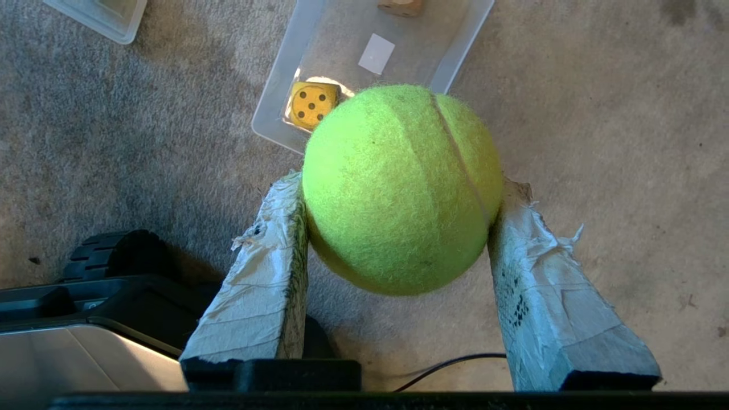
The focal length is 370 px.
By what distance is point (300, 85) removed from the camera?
0.407 metres

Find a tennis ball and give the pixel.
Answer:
(402, 187)

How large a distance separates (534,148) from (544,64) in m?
0.104

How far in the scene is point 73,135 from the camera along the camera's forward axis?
18.72 inches

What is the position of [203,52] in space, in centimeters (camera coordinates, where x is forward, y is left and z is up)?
(44.3, 19.7, 19.2)

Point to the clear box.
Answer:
(285, 107)

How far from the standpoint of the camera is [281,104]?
0.461 meters

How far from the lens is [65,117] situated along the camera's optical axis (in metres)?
0.468

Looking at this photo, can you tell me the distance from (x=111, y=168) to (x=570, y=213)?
2.080 ft

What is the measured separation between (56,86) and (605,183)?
73.2 cm

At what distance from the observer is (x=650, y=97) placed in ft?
1.498

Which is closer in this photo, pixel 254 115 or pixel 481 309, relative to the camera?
pixel 254 115

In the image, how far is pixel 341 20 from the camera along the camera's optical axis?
1.402 ft

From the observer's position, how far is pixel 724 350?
0.581 meters

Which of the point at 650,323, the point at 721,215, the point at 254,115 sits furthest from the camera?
the point at 650,323

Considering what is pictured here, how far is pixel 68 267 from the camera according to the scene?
16.17 inches

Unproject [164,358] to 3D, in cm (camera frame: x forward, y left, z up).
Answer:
(28.2, 15.6, -11.7)

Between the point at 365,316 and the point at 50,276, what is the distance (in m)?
0.475
